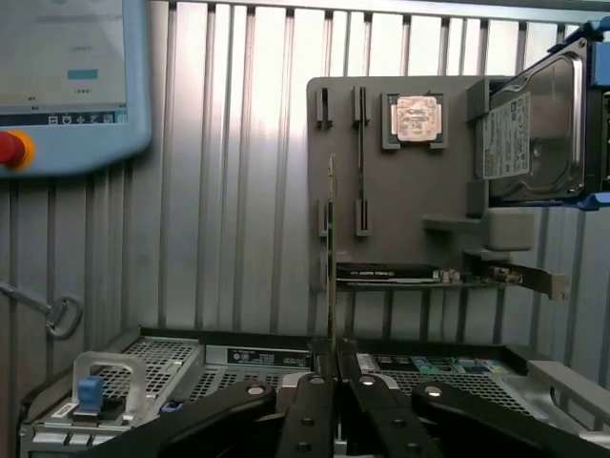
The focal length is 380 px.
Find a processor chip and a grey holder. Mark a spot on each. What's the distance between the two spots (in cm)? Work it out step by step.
Processor chip: at (417, 112), depth ≈ 36.3 cm
Grey holder: at (88, 360), depth ≈ 25.8 cm
Offset across the image ≈ 33.2 cm
Depth offset = 36.3 - 25.8 = 10.5 cm
Distance = sqrt(offset across the image^2 + depth offset^2) = sqrt(33.2^2 + 10.5^2) = 34.8 cm
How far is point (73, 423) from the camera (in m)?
0.234
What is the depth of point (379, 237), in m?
0.382
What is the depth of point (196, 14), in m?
0.379
